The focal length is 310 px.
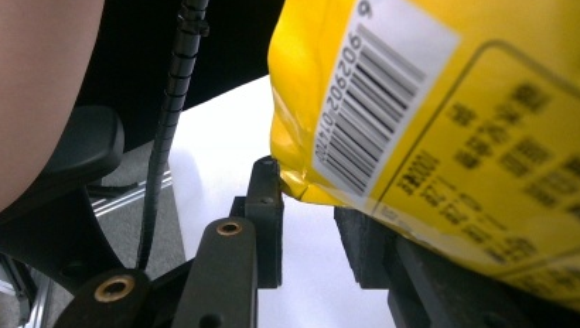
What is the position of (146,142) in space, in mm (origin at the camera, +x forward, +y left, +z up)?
(1219, 576, 88)

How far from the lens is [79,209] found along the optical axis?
0.283 m

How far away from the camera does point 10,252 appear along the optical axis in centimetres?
26.9

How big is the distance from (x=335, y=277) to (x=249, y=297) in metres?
0.174

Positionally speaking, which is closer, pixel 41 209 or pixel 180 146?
pixel 41 209

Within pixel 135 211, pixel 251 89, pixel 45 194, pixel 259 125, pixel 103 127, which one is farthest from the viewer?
pixel 135 211

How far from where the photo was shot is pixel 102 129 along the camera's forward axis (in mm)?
244

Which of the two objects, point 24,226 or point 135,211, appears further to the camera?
point 135,211

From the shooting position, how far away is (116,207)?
1.183 meters

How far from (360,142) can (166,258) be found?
109.2 cm

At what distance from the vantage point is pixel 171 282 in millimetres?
67

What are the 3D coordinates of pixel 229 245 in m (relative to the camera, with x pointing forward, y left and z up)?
(0.067, 0.013, -0.018)

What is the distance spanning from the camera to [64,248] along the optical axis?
0.293 m

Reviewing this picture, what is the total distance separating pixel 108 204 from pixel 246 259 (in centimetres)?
135.0

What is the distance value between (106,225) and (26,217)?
101.8 centimetres

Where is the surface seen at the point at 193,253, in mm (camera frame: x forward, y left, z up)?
(252, 80, -75)

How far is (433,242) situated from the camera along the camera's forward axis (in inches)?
2.47

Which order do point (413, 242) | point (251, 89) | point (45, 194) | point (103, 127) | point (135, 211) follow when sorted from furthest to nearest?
point (135, 211) → point (251, 89) → point (103, 127) → point (45, 194) → point (413, 242)

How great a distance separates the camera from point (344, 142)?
0.211 ft

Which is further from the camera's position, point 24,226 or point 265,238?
point 24,226

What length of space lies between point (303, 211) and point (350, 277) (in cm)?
6.5

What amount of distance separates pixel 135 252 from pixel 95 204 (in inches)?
13.00

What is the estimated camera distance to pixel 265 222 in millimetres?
81
